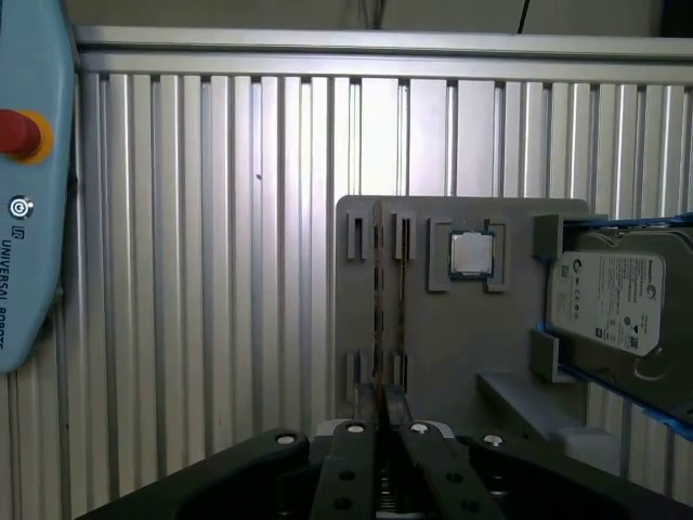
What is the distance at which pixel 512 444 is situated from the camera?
106mm

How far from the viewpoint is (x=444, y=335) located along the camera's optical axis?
13.69 inches

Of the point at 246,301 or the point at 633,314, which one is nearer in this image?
the point at 633,314

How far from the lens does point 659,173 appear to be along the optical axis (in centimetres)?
35.4

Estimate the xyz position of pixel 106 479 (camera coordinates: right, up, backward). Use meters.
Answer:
(-0.200, -0.178, -0.351)

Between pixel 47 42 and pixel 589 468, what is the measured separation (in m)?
0.384

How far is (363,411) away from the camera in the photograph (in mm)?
135

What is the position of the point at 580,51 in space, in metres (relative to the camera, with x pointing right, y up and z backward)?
(0.190, 0.173, -0.343)

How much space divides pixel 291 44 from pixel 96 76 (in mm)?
156

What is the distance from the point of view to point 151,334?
0.346 meters

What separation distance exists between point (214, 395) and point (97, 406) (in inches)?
3.78

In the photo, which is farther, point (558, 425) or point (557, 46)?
point (557, 46)

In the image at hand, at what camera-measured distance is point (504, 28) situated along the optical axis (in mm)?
355

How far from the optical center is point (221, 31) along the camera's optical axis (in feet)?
1.093

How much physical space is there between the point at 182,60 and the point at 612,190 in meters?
0.365

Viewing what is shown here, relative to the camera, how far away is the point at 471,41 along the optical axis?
0.340m

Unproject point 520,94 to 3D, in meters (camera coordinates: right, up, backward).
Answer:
(0.141, 0.138, -0.346)

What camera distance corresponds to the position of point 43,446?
1.144 feet

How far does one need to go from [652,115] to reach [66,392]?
0.536 m

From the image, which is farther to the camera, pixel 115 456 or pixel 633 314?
pixel 115 456

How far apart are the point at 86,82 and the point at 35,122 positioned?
6.4cm
